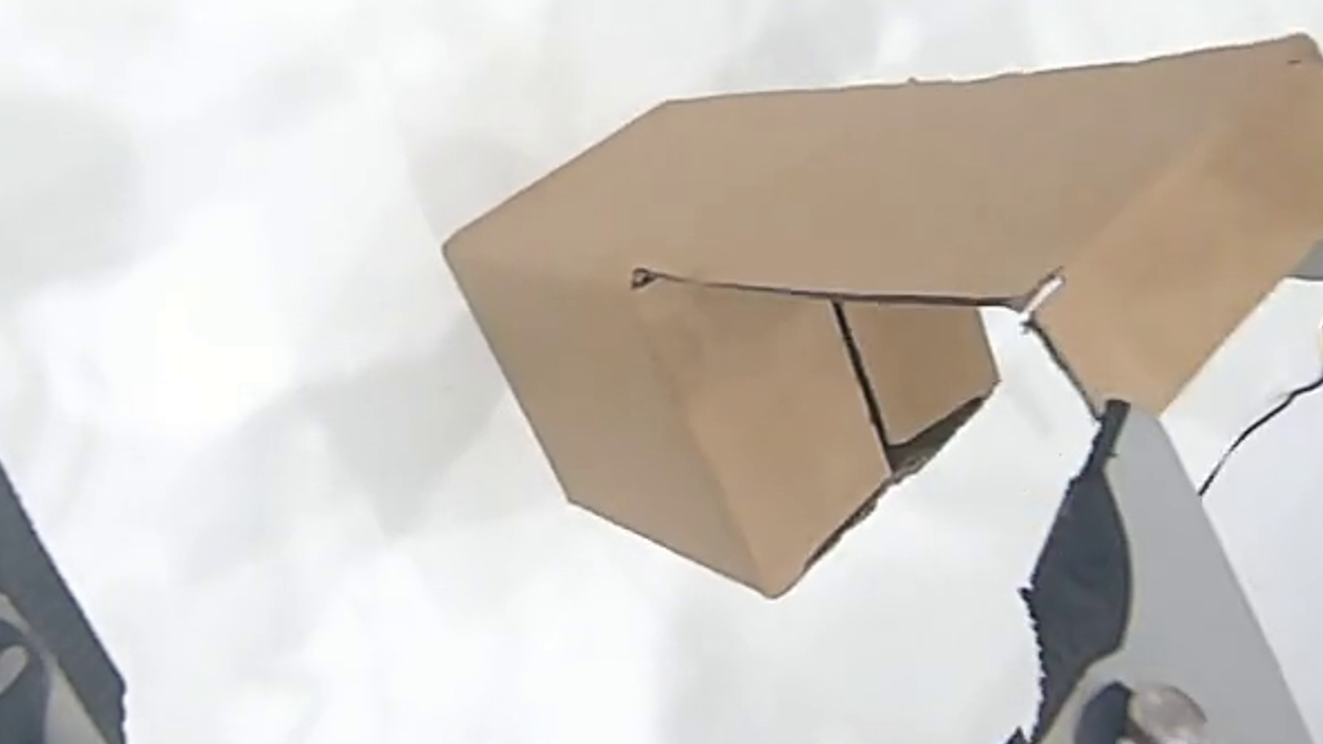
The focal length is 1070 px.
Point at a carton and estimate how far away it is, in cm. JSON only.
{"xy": [765, 282], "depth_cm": 17.0}
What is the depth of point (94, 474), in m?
0.22
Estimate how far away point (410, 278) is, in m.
0.26
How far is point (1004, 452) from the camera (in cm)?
38.8
